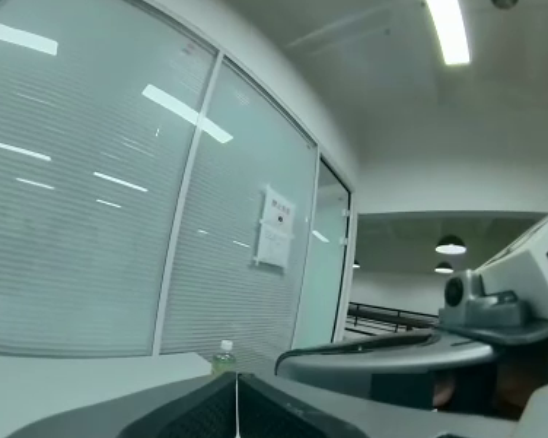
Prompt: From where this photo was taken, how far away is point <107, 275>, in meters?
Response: 0.609 meters

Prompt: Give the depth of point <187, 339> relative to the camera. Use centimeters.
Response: 82.4 centimeters

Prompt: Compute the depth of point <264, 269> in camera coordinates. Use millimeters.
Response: 1270 millimeters

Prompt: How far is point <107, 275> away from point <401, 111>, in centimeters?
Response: 329.4 centimeters

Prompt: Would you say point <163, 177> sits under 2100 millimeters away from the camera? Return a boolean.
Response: true

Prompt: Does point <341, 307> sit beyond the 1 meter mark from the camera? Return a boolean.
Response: true

